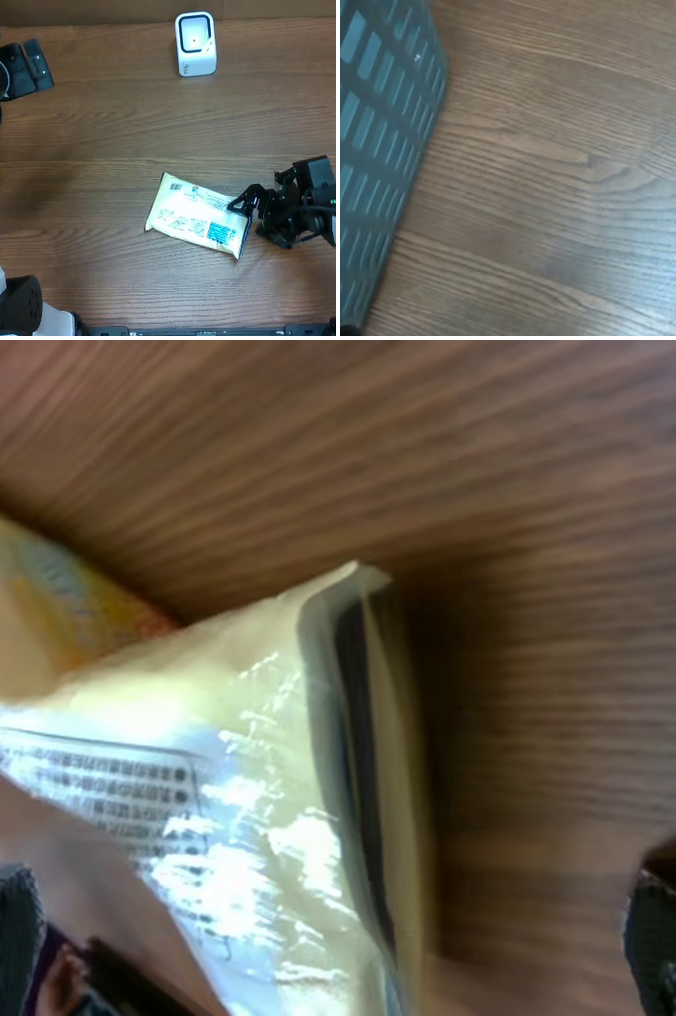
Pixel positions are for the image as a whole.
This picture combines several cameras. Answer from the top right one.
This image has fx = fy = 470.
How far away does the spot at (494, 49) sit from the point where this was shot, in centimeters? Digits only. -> 48.1
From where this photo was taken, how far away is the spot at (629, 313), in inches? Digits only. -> 16.0
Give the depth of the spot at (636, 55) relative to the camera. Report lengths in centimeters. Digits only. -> 45.9
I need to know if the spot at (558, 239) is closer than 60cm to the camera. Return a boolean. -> true
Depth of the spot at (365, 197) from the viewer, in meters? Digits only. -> 0.331
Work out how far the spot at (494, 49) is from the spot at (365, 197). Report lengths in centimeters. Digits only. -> 21.9
